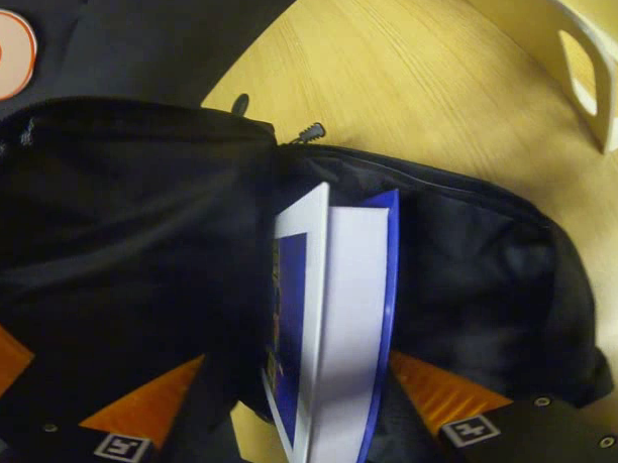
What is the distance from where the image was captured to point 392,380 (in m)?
0.119

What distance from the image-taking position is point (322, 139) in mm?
360

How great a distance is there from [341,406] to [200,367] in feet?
0.237

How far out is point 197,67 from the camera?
1.678 feet

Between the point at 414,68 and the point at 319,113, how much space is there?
13.6 centimetres

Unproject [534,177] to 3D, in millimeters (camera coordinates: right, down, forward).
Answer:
(170, -44, 196)

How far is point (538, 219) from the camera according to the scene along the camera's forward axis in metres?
0.183

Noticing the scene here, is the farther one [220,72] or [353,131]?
[220,72]

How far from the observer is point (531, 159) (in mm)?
196

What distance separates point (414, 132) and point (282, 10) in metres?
0.380

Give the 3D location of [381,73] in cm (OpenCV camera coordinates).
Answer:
(8.1, -18.8, 29.9)

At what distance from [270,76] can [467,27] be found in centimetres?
31.9

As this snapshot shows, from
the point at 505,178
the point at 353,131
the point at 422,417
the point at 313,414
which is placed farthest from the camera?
the point at 353,131

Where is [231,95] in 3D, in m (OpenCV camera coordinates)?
(-0.137, -0.285, 0.536)

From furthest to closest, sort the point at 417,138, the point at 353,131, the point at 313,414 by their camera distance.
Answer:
1. the point at 353,131
2. the point at 417,138
3. the point at 313,414

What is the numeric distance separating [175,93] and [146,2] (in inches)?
10.14

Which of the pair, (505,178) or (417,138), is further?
(417,138)

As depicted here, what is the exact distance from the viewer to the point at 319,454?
0.108 m

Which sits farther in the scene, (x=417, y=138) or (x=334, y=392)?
(x=417, y=138)

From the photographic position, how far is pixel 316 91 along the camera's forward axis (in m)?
0.373

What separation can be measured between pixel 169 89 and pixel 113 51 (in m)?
0.162

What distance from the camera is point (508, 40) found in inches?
7.60

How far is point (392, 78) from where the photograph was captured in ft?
0.951
